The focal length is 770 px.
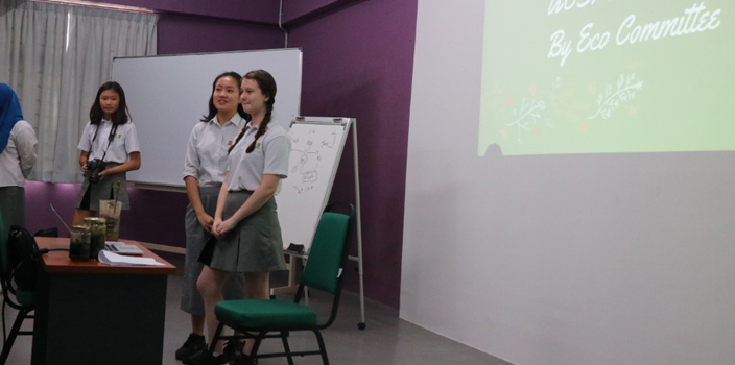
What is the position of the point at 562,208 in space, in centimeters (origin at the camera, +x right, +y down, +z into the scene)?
(97, 13, 388)

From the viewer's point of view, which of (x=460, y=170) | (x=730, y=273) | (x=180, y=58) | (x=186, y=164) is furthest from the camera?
(x=180, y=58)

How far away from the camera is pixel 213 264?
3.32 meters

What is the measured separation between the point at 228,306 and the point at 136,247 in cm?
43

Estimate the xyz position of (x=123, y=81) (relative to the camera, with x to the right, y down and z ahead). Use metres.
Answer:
(-2.26, -0.93, 7.10)

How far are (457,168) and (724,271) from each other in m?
1.92

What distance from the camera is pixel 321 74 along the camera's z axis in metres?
7.15

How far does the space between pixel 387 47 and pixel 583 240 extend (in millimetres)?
2691

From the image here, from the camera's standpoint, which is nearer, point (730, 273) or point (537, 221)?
point (730, 273)

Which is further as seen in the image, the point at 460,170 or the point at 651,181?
the point at 460,170

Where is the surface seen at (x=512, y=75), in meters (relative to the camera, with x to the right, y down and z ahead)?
(0.79, -0.59, 4.26)

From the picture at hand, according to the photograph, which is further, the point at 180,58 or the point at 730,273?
the point at 180,58

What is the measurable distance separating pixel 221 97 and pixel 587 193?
70.5 inches

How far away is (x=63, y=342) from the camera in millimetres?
2452

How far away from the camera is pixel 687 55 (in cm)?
325

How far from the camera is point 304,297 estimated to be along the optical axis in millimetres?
5779

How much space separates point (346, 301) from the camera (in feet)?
19.3

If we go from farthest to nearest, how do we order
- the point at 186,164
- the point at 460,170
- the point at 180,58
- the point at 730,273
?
1. the point at 180,58
2. the point at 460,170
3. the point at 186,164
4. the point at 730,273

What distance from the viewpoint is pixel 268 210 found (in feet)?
10.8

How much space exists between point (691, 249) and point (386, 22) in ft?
11.0

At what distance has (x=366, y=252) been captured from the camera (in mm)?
6058

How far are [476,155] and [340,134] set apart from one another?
3.81 ft

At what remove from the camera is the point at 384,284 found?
5.79 meters
